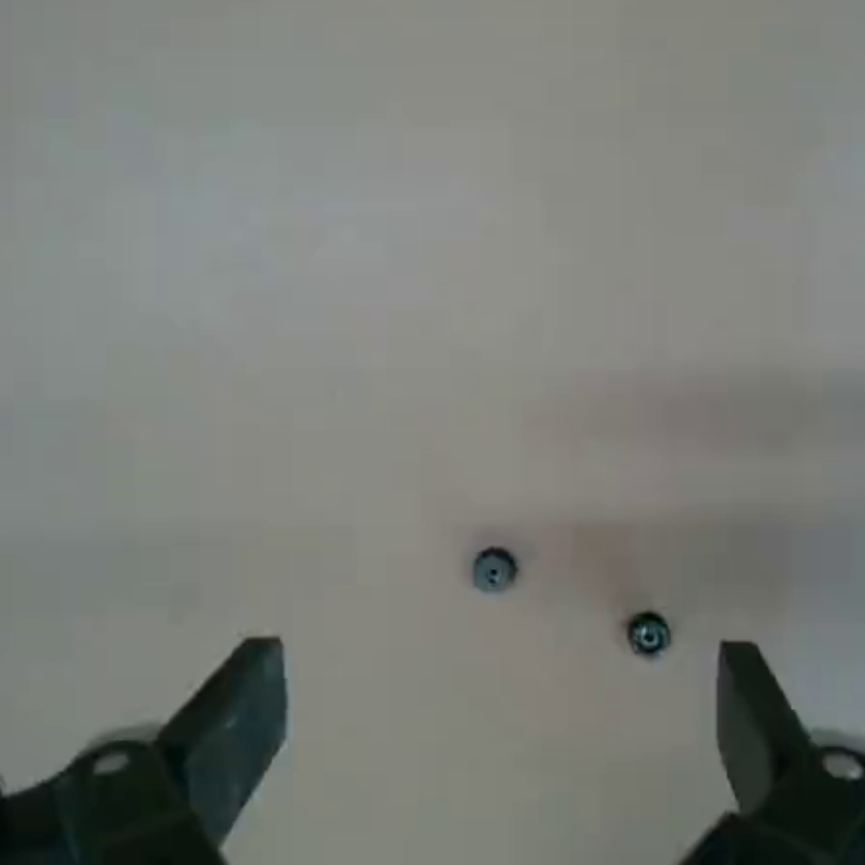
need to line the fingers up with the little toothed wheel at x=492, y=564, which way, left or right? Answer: left
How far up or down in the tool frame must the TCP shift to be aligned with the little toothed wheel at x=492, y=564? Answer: down 5.4cm
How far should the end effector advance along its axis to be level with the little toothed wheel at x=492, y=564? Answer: around 21.2cm
